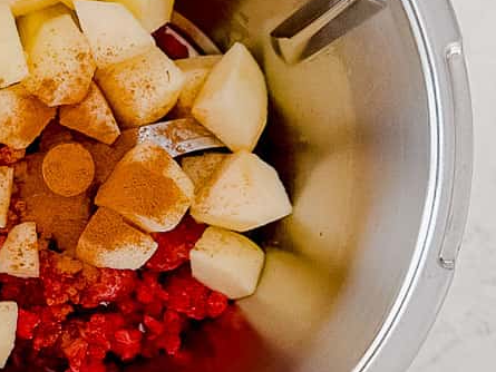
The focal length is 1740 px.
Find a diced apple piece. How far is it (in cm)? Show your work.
Location: (233, 100)
Endpoints: (232, 149), (235, 43)
Apparent size = √((235 - 232)² + (149 - 43)²) = 106 px
Actual size ≈ 2.9 cm
Depth = focal length · actual size / apparent size = 1740 · 2.9 / 106 = 47.6 cm
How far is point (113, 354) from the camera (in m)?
0.487
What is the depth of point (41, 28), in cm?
47.1
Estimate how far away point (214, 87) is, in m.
0.475
